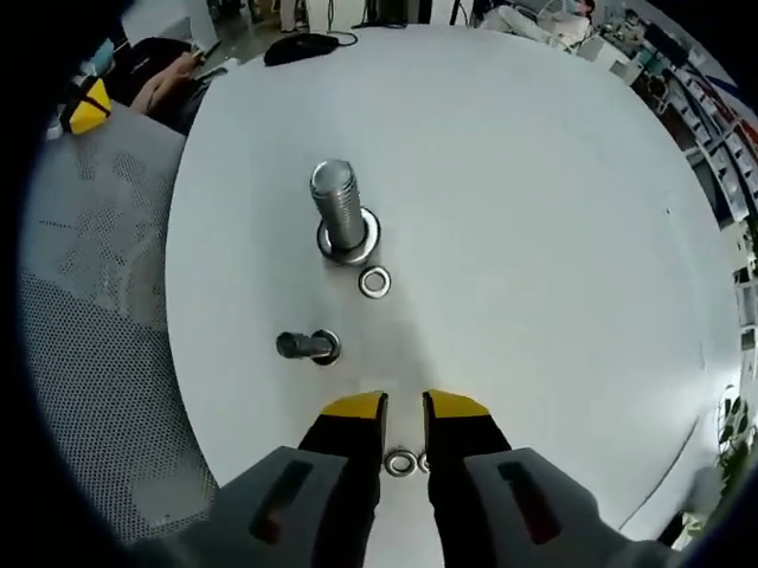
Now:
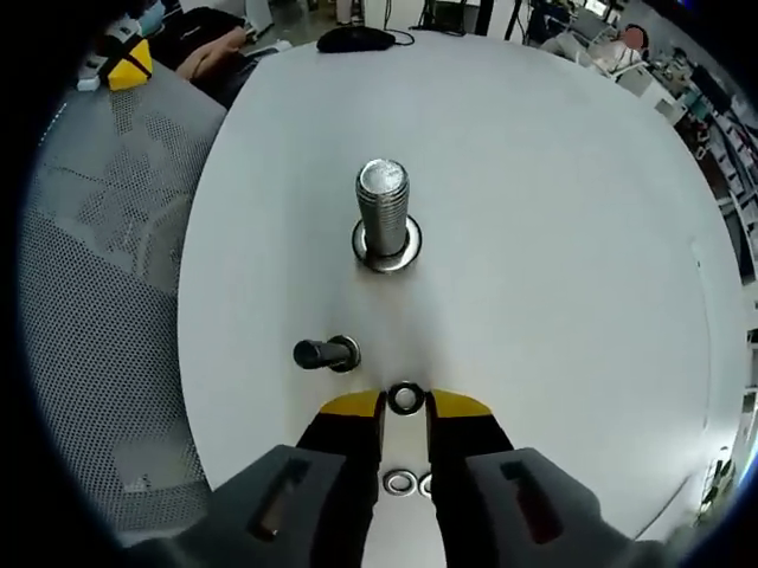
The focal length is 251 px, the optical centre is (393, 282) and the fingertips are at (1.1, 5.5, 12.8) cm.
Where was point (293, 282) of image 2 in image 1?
[269, 286]
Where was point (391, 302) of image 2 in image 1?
[361, 292]
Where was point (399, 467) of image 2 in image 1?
[399, 448]
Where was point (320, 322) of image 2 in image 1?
[300, 318]
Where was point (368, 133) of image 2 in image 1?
[320, 136]
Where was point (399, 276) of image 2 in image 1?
[365, 266]
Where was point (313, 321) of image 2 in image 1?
[292, 317]
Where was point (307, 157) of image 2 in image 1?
[266, 169]
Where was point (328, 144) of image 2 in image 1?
[283, 153]
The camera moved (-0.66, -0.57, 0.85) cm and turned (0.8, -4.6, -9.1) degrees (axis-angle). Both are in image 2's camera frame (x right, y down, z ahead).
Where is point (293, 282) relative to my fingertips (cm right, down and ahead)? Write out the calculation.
In image 1: (269, 286)
Lens distortion: small
With the camera's turn undone = (269, 286) rotated by (-0.8, 4.6, 9.1) degrees = (294, 272)
Disparity in y = 272 − 282 = -10 px
Pixels from centre = 272 − 282 = -10 px
Depth = (focal length × move down − pixels from centre × move ahead) / disparity = (251 × (-0.57) − (-10) × 0.85) / (-10) = (-143.07 − (-8.5)) / (-10) = -134.57 / (-10) = 13.5 cm
Right of the camera ≈ -5.7 cm
Down from the camera ≈ 0.0 cm
From the fingertips = (right, down, depth) − fingertips = (-5.7, 0.0, 13.5) − (1.1, 5.5, 12.8) = (-6.8, -5.5, 0.7) cm
If I closed now, would that point be between the fingertips? no
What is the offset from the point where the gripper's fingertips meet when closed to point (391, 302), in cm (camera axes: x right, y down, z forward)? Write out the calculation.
In image 1: (361, 292)
Lens distortion: small
With the camera's turn undone = (361, 292) rotated by (-0.8, 4.6, 9.1) degrees = (380, 292)
Disparity in x = 380 − 391 = -11 px
Pixels from centre = 380 − 393 = -13 px
Depth = (focal length × move right − pixels from centre × move ahead) / disparity = (251 × (-0.66) − (-13) × 0.85) / (-11) = (-165.66 − (-11.05)) / (-11) = -154.61 / (-11) = 14.1 cm
Right of the camera = (x − centre x) × depth / focal length = (391 − 393) × 14.1 / 251 = -0.1 cm
Down from the camera = (y − centre y) × depth / focal length = (302 − 282) × 14.1 / 251 = 1.1 cm
From the fingertips = (right, down, depth) − fingertips = (-0.1, 1.1, 14.1) − (1.1, 5.5, 12.8) = (-1.2, -4.4, 1.3) cm
If I closed now, would that point be between the fingertips? no
